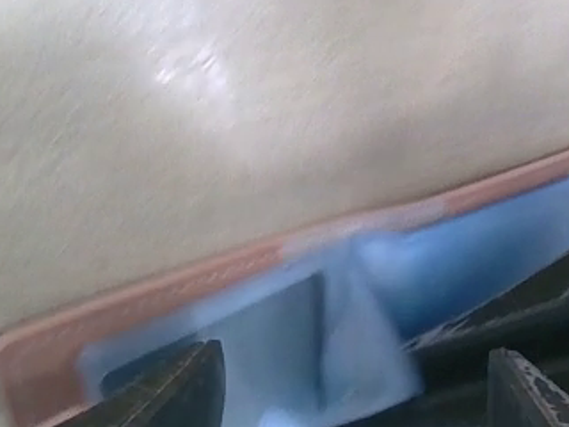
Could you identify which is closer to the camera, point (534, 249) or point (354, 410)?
point (354, 410)

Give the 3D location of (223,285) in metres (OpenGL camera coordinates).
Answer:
(-0.012, -0.015, -0.162)

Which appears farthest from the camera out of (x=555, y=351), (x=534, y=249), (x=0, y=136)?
(x=534, y=249)

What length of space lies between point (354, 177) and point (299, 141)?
0.02 metres

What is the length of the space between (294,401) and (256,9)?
0.295ft

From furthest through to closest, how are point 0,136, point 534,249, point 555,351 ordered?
point 534,249, point 555,351, point 0,136

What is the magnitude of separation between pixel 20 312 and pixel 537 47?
0.13 m

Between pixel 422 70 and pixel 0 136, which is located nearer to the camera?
pixel 0 136

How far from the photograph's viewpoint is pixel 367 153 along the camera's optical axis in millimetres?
167

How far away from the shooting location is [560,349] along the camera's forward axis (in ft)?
0.52

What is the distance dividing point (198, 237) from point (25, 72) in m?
0.05

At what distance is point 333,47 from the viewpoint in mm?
152

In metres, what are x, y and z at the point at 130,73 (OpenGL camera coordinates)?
(-0.025, 0.024, -0.135)

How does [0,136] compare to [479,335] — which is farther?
[479,335]

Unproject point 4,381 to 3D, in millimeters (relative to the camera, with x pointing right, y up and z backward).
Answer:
(-50, -31, -147)

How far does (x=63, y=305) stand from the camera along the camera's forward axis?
147mm

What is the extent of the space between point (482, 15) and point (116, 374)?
10.9cm

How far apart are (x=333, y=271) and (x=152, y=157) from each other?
0.05 meters

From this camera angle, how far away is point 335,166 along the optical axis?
6.48 inches

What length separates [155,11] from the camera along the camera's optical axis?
5.22 inches

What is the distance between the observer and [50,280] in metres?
0.14

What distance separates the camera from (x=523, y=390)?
0.11 m

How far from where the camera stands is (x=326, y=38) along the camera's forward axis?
0.15 metres
